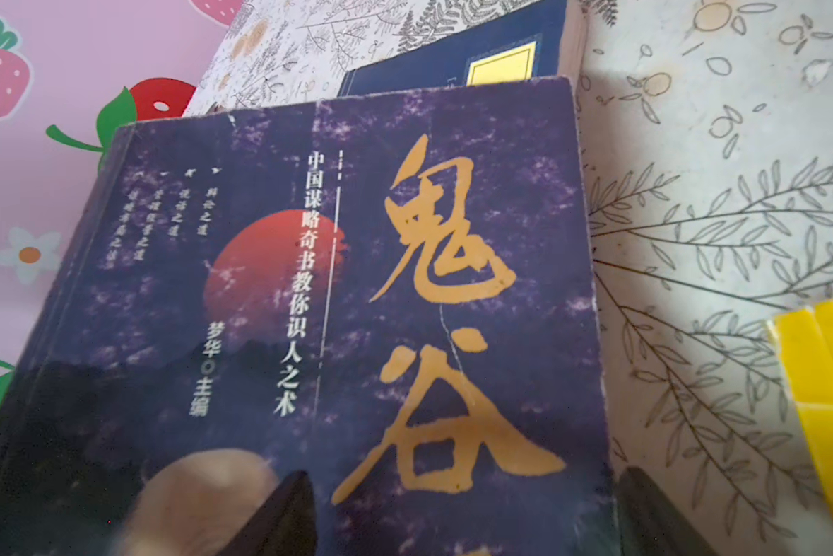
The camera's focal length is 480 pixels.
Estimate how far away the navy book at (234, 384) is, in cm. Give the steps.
Physical size ≈ 15.3 cm
Edges: (7, 395), (601, 368)
Size in the image = √((601 - 7)² + (395 - 368)²) = 595 px
Depth = focal length × physical size / size in the image = 480 × 15.3 / 595 = 12.3 cm
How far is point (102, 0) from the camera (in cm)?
51.8
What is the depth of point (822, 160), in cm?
11.3
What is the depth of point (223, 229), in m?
0.137
